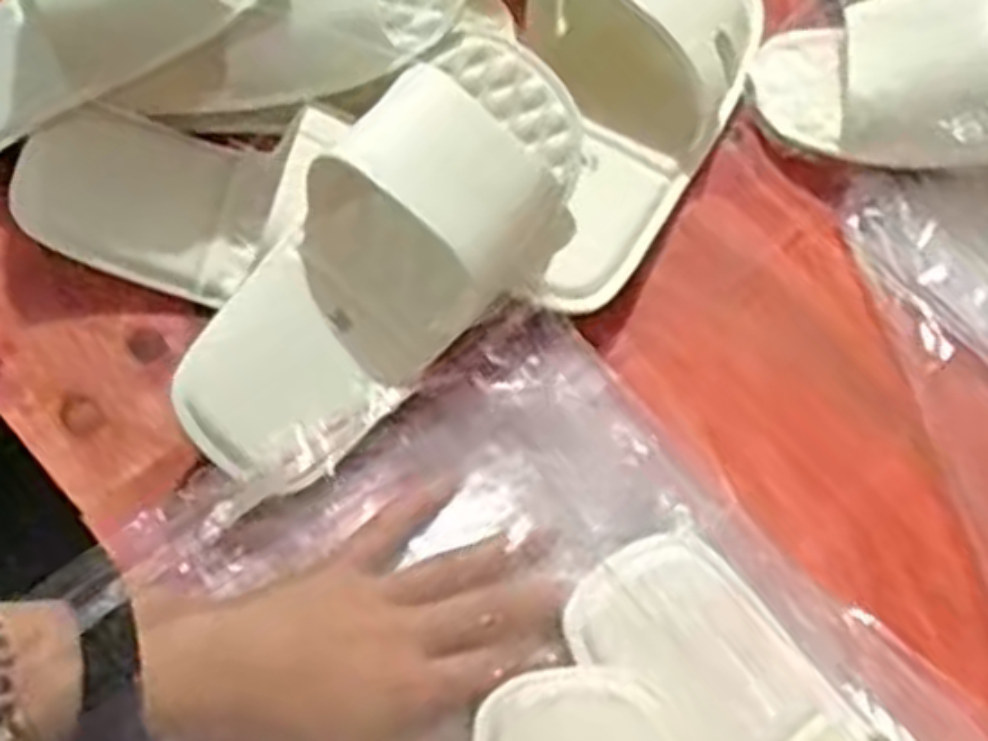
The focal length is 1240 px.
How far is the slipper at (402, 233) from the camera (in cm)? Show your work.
Edge pixels: (193, 444), (563, 85)
Physical size parallel to the image plane ≈ 23.3 cm
Apparent size = √((563 - 193)² + (444 - 85)²) = 516 px
Distance = focal length × physical size / apparent size = 1240 × 23.3 / 516 = 56.0 cm
